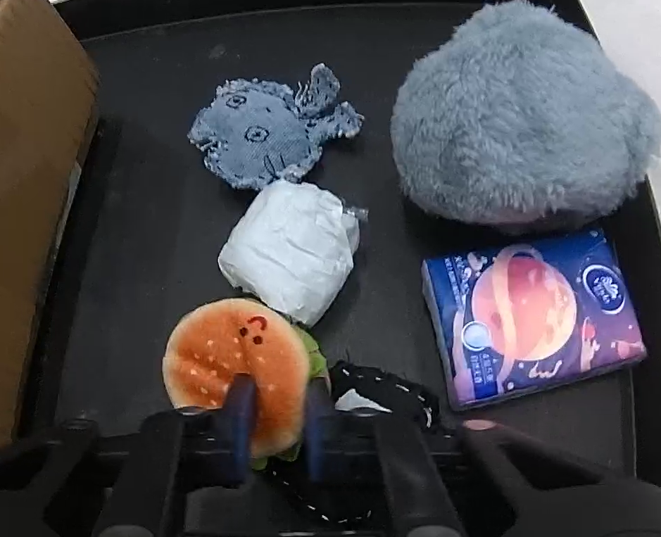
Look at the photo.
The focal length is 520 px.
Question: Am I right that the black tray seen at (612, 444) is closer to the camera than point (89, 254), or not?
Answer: Yes.

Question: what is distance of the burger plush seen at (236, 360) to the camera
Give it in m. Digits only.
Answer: 0.140

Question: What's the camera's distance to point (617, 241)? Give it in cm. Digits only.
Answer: 19.0

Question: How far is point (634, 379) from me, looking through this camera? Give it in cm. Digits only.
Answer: 16.9

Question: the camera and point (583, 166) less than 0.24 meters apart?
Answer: Yes.

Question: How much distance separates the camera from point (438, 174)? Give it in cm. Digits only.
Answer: 16.0

